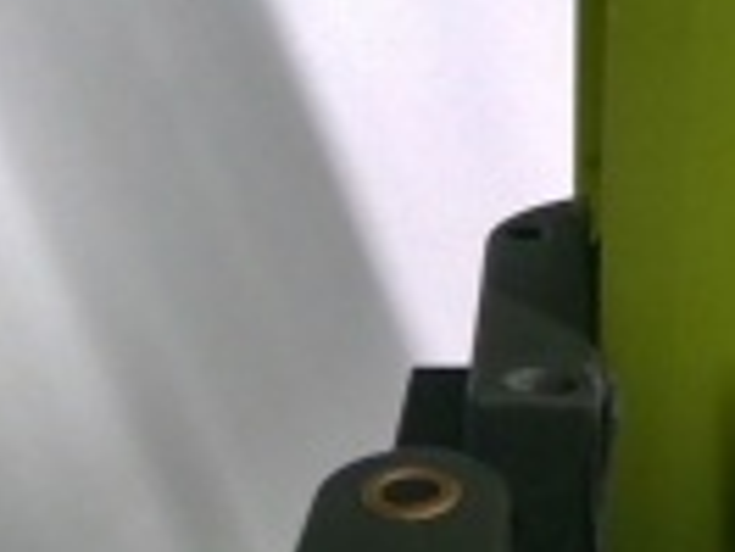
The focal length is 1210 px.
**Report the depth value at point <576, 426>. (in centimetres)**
6.7 cm

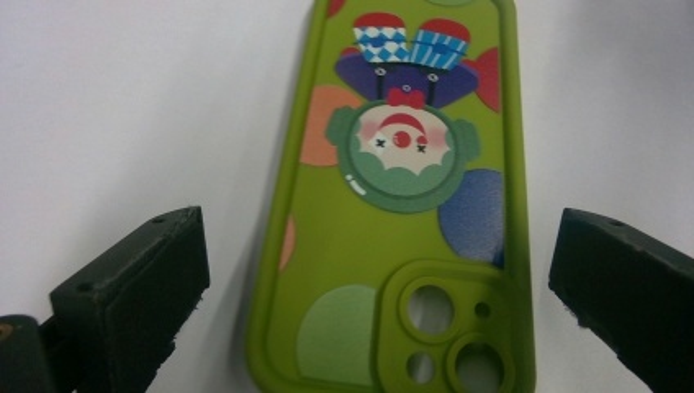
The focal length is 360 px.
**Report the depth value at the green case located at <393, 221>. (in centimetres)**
10.3 cm

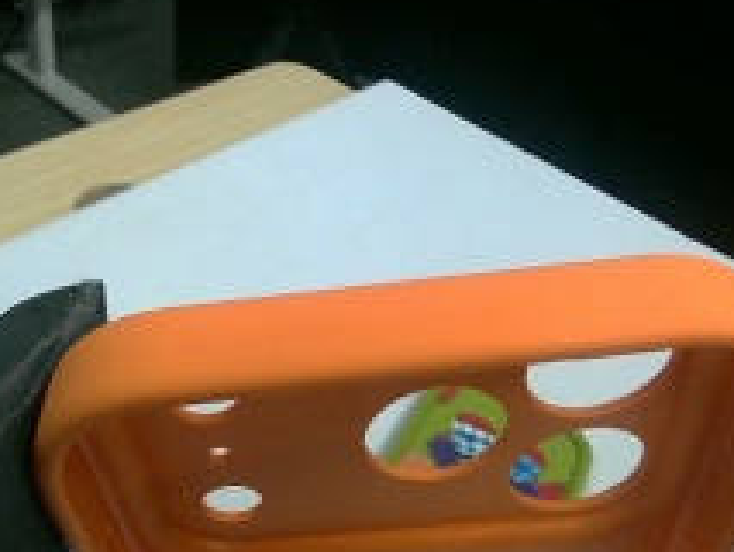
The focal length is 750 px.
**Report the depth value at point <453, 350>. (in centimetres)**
6.6 cm

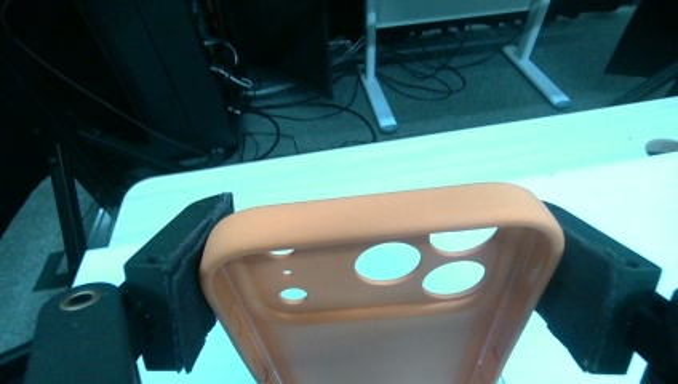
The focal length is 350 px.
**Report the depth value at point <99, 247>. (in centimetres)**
111.0 cm

